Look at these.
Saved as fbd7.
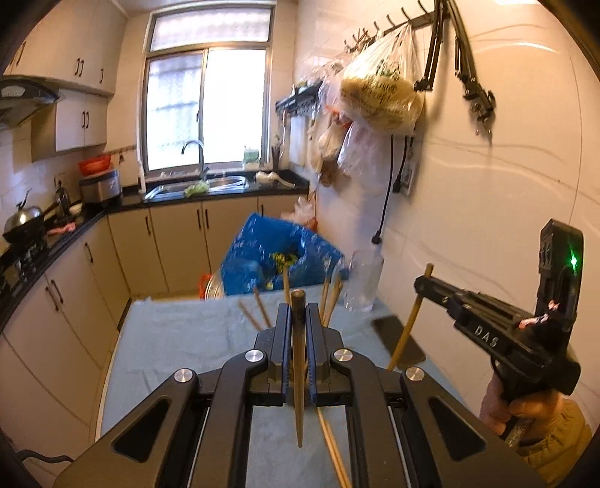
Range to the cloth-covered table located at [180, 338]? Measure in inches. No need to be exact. 18 inches
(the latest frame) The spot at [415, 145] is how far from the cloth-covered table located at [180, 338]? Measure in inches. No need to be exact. 32 inches
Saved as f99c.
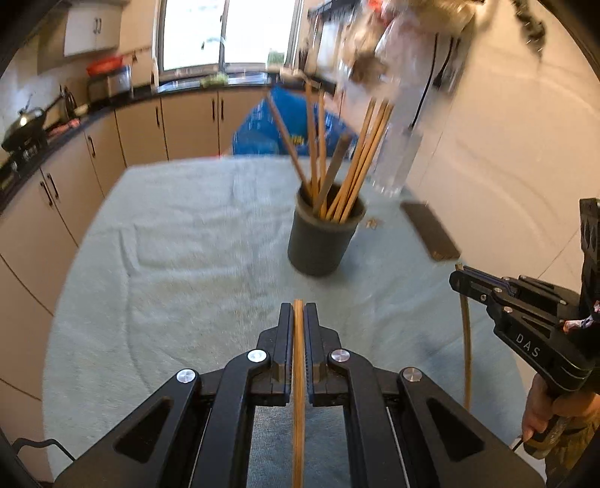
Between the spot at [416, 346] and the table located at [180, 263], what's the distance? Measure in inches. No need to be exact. 13 inches
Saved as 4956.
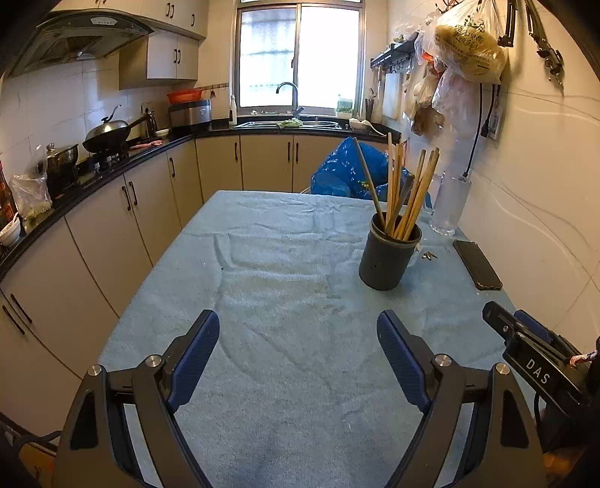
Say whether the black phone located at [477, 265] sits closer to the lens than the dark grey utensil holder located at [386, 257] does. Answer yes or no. No
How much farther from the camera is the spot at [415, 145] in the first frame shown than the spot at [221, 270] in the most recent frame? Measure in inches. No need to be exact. 8 inches
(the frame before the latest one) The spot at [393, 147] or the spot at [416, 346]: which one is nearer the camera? The spot at [416, 346]
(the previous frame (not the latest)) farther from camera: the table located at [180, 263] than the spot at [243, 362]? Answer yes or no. Yes
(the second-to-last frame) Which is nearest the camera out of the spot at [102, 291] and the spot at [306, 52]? The spot at [102, 291]
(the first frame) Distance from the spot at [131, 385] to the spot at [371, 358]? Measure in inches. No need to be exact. 20 inches
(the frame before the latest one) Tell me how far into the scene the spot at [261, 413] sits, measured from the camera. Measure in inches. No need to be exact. 7 inches
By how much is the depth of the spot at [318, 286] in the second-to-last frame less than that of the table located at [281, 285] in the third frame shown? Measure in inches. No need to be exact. 2 inches
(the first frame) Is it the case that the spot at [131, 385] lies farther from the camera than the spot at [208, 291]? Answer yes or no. No
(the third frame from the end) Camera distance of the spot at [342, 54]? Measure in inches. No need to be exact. 26 inches
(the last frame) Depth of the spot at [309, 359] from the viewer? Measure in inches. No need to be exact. 10 inches
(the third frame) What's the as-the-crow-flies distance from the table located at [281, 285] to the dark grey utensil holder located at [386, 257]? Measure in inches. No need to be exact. 6 inches
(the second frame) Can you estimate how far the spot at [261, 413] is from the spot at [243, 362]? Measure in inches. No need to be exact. 6 inches
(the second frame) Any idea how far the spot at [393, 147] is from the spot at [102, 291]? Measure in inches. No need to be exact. 23 inches
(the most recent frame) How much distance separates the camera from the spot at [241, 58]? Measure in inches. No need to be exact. 60 inches
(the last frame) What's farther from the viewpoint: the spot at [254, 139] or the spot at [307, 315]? The spot at [254, 139]
